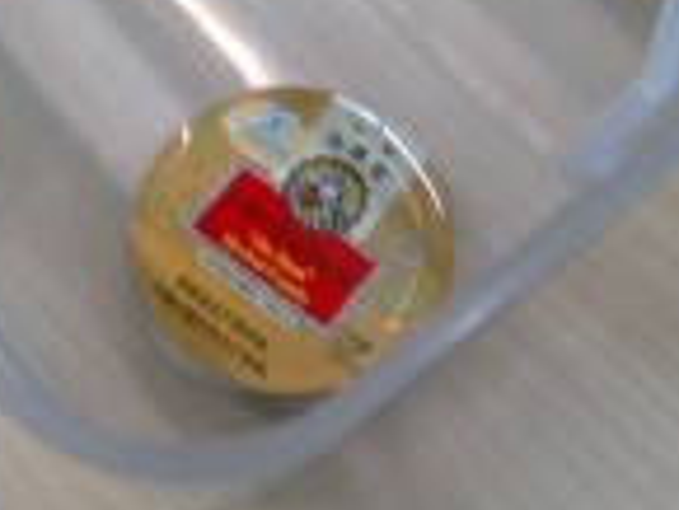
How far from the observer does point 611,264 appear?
25.4 cm

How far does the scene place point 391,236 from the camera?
21.8cm

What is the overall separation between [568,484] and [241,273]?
0.294 feet

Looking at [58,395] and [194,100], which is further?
[194,100]

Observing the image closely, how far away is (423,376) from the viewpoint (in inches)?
9.36

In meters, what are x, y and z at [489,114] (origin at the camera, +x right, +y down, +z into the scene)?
(0.037, -0.035, 0.264)

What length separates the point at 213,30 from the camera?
0.26 metres

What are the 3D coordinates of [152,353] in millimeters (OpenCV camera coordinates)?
(-44, 23, 233)

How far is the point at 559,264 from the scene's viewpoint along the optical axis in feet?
0.83

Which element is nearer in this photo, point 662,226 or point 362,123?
point 362,123

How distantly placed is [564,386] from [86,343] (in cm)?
11.2

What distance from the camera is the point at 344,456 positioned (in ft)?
0.75

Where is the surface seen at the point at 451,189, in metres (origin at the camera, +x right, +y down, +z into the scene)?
(0.027, -0.016, 0.256)

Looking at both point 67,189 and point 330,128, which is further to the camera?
point 67,189

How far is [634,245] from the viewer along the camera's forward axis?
0.842ft

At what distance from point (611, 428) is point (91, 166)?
13.8 cm

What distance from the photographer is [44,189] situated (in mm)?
243

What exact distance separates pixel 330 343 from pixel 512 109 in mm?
89

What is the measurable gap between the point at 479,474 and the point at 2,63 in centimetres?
15.5

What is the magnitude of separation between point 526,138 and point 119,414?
0.401 feet

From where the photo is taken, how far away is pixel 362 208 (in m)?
0.22
